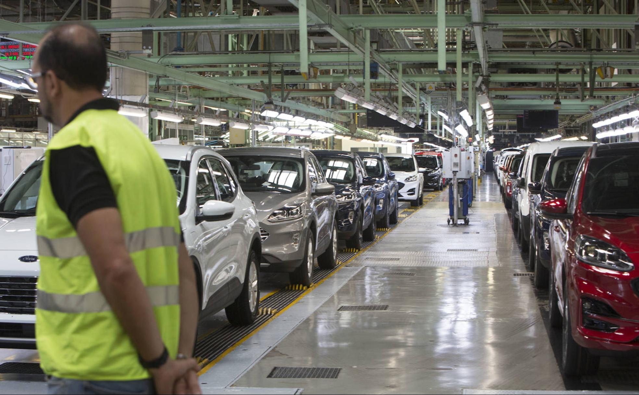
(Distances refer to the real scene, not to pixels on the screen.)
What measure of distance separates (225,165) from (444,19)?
6.30m

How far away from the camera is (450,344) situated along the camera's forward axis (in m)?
7.02

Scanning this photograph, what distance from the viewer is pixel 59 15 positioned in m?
27.9

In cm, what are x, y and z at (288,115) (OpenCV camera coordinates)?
(-100, -266, 2616)

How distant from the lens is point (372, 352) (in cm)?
673

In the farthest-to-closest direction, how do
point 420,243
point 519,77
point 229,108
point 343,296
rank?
point 229,108 → point 519,77 → point 420,243 → point 343,296

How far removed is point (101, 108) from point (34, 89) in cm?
1564

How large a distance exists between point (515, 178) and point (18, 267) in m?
13.0

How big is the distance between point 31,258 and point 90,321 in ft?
13.0

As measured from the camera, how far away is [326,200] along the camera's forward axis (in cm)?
1113

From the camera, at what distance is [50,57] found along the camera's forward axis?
1993 millimetres

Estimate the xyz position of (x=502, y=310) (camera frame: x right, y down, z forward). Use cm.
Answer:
(196, 121, 866)

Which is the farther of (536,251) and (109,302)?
(536,251)

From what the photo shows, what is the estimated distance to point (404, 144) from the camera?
226ft

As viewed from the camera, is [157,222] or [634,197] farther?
[634,197]

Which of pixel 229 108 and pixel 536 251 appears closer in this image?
pixel 536 251

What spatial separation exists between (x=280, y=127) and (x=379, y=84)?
4.81m

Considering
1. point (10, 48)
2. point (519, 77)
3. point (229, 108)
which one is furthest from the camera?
point (229, 108)

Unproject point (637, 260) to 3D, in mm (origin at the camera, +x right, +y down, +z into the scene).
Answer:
(2028, 400, 5141)

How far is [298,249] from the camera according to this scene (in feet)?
31.3

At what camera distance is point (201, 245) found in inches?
241

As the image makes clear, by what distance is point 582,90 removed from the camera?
25109mm

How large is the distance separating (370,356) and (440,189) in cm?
3200
